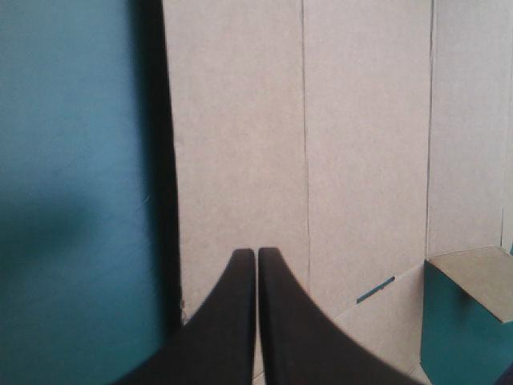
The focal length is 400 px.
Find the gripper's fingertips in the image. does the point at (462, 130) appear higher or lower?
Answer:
Higher.
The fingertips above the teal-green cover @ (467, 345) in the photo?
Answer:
Yes.
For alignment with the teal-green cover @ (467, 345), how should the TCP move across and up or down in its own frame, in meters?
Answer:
0.235 m to the right; 0.260 m down.
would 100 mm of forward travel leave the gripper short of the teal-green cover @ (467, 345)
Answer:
Yes.
